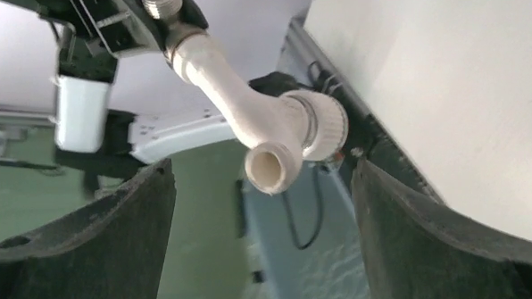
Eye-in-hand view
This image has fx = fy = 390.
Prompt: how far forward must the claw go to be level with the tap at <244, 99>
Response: around 1.1in

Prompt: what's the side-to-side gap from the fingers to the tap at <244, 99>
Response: left: 0.3in

